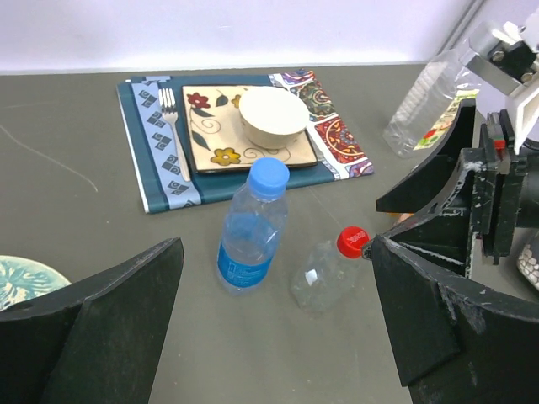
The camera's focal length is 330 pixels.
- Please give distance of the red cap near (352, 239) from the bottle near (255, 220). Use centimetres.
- 9.9 cm
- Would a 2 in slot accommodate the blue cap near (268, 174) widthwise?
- Yes
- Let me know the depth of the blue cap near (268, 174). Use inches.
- 10.3 in
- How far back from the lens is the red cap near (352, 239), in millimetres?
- 318 mm
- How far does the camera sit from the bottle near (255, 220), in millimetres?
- 286 mm
